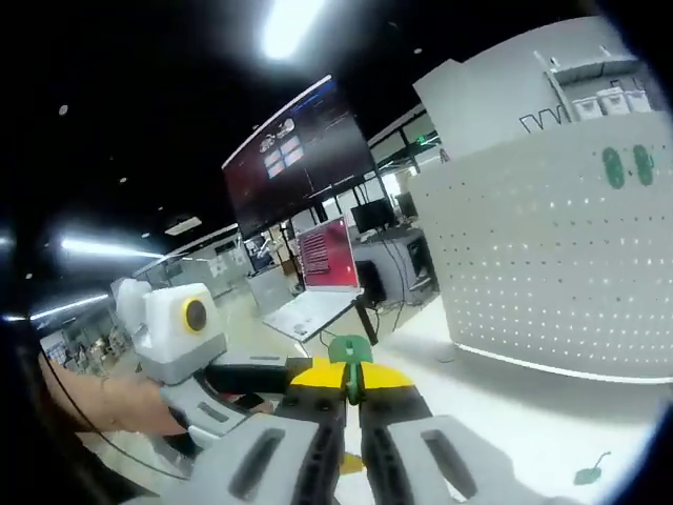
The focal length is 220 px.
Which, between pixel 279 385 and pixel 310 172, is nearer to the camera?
pixel 279 385

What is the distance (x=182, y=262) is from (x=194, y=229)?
90.8 cm

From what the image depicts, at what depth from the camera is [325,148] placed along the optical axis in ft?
1.862

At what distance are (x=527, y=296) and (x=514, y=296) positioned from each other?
24 mm

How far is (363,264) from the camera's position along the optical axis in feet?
8.840

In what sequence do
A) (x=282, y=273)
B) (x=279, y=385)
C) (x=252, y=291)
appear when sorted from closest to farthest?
(x=279, y=385)
(x=252, y=291)
(x=282, y=273)

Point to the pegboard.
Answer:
(557, 263)

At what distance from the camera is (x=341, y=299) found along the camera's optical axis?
701mm

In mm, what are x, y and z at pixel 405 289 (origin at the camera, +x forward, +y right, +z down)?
(2593, 661, 377)

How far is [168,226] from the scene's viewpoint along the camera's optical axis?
14.085 feet

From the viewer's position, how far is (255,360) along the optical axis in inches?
6.36

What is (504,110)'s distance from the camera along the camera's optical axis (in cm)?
162.9

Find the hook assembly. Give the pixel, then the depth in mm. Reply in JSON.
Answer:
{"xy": [349, 352], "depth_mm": 122}

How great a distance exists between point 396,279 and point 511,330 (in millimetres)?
2314

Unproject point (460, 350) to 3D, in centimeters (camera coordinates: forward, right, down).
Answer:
(41.6, 24.1, 20.3)

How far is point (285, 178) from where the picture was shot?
0.655 meters

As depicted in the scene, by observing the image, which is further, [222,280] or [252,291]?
[222,280]

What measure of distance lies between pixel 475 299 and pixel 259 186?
732 mm

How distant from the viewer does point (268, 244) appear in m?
4.613
